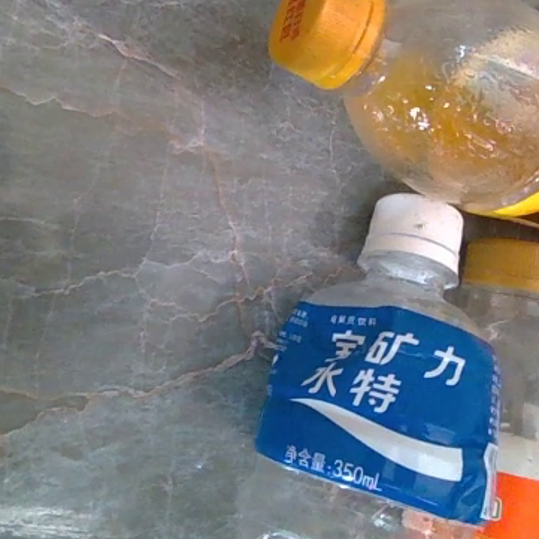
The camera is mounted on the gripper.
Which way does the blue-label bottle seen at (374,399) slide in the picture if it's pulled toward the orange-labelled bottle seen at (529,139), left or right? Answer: right
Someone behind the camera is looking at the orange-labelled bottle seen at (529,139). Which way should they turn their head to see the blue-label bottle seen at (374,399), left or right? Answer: left
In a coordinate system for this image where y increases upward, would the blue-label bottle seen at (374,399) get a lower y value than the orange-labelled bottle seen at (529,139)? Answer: yes
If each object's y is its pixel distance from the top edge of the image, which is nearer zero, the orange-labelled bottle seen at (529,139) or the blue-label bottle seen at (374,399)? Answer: the orange-labelled bottle
